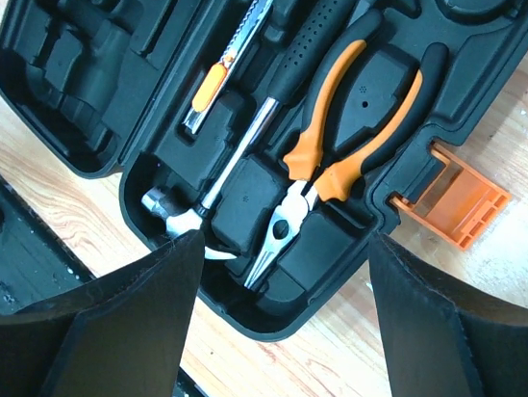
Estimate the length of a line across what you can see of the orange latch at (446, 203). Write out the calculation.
Real size ≈ 3.6 cm
Opposite edges: (430, 228), (472, 168)
Size in the image = √((472 − 430)² + (228 − 168)²) = 73 px
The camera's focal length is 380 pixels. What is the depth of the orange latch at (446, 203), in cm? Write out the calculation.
Distance from the camera = focal length × real size ÷ size in the image = 380 × 3.6 ÷ 73 = 18.7 cm
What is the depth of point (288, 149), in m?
0.202
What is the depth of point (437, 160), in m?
0.171
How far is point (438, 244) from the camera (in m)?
0.198
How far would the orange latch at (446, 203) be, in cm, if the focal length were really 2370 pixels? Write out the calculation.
Distance from the camera = focal length × real size ÷ size in the image = 2370 × 3.6 ÷ 73 = 116.9 cm
